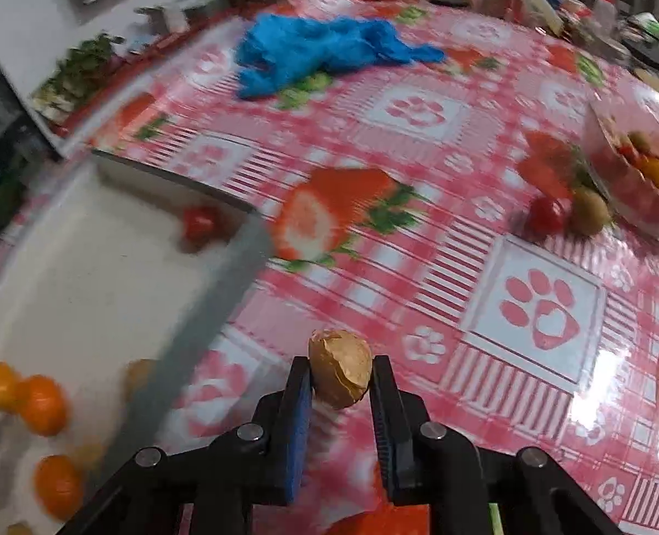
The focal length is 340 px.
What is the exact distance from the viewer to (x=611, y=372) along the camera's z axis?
0.12m

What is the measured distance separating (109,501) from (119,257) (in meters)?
0.19

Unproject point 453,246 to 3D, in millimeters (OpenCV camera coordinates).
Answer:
(67, -12, 175)

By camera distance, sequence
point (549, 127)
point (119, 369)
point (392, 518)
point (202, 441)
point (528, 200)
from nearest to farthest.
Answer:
1. point (392, 518)
2. point (202, 441)
3. point (119, 369)
4. point (528, 200)
5. point (549, 127)

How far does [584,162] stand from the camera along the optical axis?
183 millimetres

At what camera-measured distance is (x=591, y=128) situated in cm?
15.9

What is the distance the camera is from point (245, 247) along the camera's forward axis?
15.7 cm

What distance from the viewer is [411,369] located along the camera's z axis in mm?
145

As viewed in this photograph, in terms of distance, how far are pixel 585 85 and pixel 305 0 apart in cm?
38.4

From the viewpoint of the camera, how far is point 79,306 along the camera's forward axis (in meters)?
0.19

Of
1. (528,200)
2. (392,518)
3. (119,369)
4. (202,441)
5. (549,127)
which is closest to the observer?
(392,518)

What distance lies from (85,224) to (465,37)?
45.6 cm

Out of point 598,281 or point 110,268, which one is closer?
point 598,281

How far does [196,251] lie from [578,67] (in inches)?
18.25

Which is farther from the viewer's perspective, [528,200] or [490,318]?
[528,200]

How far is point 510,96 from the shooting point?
9.70 inches

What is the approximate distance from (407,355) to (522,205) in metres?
0.12

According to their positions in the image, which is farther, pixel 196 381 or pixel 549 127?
pixel 549 127

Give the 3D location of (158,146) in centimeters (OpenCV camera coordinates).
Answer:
(-15.8, -11.3, 27.1)

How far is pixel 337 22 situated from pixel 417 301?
0.983ft

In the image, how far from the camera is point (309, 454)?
0.13m

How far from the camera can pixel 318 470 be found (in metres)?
0.13

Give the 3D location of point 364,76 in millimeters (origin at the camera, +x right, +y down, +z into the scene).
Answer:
(32, -180, 281)
